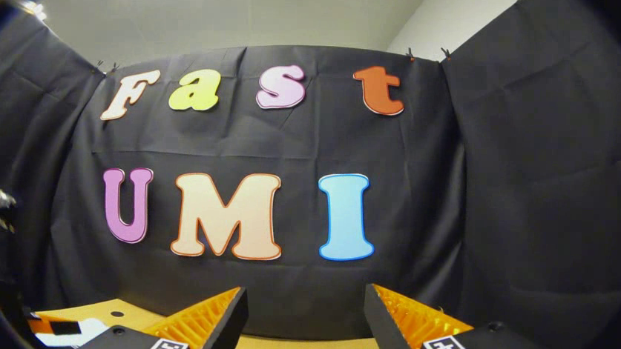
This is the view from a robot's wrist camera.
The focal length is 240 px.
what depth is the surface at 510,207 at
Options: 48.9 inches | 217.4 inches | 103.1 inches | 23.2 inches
23.2 inches
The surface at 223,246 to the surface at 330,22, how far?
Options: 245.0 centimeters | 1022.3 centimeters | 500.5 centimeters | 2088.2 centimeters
245.0 centimeters
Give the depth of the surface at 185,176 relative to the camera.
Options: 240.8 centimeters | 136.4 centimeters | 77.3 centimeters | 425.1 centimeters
77.3 centimeters
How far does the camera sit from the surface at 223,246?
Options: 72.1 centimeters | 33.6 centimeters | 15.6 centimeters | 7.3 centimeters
72.1 centimeters
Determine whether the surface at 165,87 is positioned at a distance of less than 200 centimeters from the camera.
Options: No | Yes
Yes
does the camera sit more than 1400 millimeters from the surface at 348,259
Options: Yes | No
No
